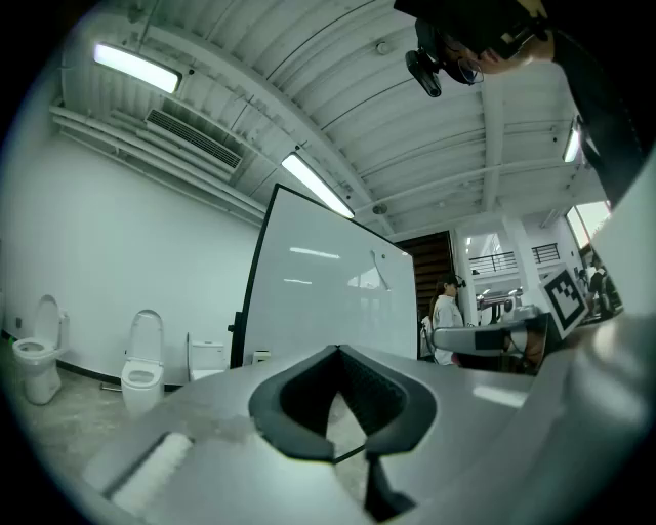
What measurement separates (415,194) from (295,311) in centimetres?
230.6

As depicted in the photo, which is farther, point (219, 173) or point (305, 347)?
point (219, 173)

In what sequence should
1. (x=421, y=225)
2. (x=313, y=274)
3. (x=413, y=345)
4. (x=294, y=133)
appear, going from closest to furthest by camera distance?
(x=313, y=274)
(x=413, y=345)
(x=294, y=133)
(x=421, y=225)

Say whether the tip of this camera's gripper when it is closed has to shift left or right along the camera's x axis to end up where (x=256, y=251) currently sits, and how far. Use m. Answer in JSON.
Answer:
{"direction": "left", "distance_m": 0.276}

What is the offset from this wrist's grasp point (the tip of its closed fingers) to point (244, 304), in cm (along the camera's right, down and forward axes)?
(-29.2, 7.6, 35.4)

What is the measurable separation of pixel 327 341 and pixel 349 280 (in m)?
0.308

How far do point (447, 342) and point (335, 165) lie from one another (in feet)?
5.834

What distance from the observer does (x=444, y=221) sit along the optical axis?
2.163 m

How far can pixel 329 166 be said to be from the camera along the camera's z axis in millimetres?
1678

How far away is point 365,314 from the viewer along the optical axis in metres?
0.775

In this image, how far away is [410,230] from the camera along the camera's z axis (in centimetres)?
245.7

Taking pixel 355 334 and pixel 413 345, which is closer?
pixel 355 334

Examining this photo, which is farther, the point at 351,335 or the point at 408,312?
the point at 408,312

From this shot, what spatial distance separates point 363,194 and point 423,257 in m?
2.063

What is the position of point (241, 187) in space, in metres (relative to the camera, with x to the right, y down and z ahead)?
(-1.344, -1.177, 1.997)

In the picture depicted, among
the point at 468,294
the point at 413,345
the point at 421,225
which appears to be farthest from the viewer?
the point at 421,225

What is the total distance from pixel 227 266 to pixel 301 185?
5.011 feet

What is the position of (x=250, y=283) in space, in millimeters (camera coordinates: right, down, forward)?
(-273, 63, 492)

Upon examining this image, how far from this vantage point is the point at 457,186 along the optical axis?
5.453ft

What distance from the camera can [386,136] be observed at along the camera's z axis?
1.265 metres

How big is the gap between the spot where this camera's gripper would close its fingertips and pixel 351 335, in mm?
654

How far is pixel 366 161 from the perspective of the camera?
5.176 ft

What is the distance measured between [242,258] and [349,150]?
6.535 ft

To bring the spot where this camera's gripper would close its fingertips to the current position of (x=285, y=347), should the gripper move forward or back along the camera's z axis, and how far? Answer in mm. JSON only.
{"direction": "forward", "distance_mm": 402}

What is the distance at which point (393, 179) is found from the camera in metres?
1.770

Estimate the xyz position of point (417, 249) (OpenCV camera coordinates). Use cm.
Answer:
(180.0, -31.9, 294.6)

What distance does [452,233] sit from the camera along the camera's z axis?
253.7 centimetres
